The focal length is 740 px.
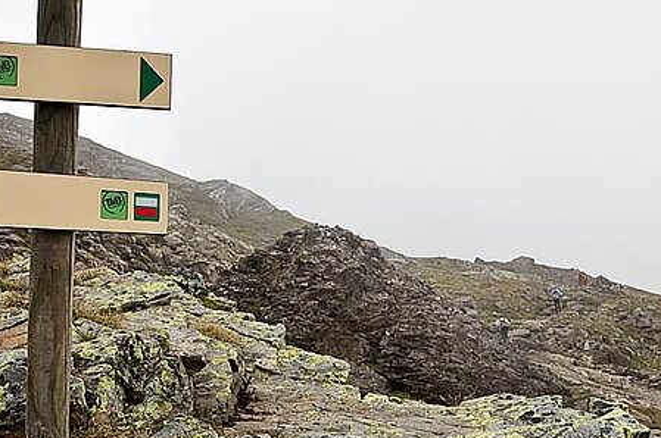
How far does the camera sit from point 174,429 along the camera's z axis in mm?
10707

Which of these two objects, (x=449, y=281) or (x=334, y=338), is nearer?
(x=334, y=338)

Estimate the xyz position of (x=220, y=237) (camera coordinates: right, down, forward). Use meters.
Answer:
(-6.24, 1.14, 43.54)

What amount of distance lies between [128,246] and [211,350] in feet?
55.5

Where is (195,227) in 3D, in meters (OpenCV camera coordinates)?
(-7.50, 0.55, 42.83)

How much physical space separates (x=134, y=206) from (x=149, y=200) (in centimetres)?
13

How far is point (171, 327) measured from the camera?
15339 mm

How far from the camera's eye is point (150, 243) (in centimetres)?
3311

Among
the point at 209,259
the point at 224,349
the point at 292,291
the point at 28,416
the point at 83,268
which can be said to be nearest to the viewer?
the point at 28,416

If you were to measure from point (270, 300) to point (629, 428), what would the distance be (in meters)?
15.1

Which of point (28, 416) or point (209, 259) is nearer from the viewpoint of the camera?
point (28, 416)

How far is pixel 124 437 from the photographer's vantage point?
10288mm

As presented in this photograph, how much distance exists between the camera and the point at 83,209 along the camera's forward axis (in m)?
6.34

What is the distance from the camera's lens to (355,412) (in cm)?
1401

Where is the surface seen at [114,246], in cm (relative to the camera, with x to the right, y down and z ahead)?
(-805, 110, 2898)

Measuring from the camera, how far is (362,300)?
2422cm

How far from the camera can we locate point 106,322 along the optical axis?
44.1 ft

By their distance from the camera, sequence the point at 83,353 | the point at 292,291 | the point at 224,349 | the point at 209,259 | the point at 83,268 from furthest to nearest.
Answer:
the point at 209,259 > the point at 292,291 > the point at 83,268 > the point at 224,349 > the point at 83,353

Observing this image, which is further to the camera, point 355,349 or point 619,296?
point 619,296

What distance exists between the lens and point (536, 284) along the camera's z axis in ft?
225

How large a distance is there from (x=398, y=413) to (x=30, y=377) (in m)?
9.21

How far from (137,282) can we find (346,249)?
33.7ft

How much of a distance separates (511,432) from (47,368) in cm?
858
